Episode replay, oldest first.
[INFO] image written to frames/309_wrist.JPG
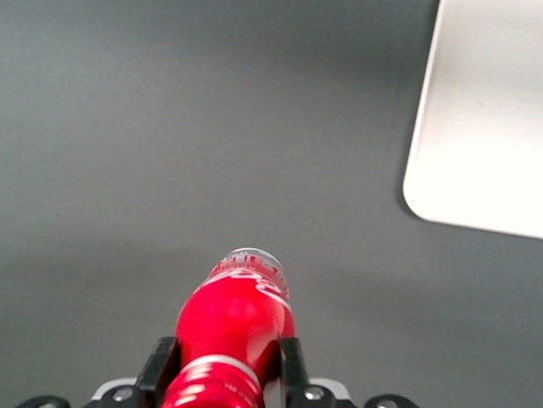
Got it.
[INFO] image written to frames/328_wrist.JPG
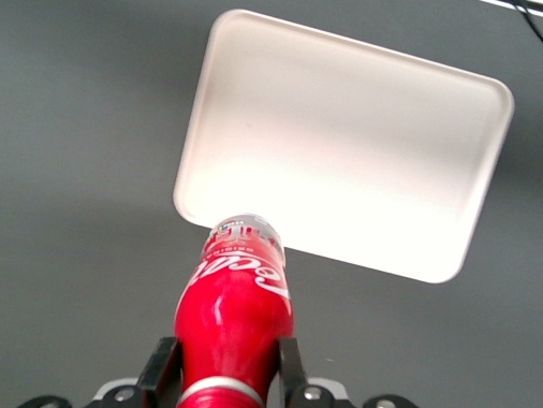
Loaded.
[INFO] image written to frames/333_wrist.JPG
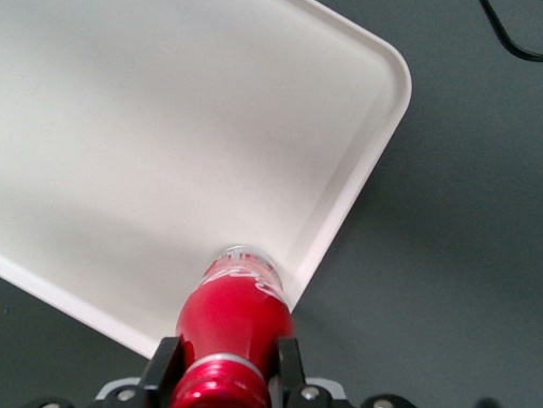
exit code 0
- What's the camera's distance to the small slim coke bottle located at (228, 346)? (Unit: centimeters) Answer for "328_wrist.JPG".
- 12.9 centimetres
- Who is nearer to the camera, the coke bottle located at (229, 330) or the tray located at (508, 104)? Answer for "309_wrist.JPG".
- The coke bottle
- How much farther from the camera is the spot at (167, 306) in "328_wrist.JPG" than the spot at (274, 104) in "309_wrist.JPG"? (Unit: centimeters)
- 7.3 centimetres
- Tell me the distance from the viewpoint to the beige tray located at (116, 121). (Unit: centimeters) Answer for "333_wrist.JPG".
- 28.3 centimetres
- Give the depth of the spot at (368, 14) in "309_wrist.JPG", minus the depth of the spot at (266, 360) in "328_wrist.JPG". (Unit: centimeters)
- 33.1 centimetres
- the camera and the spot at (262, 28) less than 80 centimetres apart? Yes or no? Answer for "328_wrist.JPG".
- Yes
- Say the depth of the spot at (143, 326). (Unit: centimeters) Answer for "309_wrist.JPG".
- 49.2 centimetres
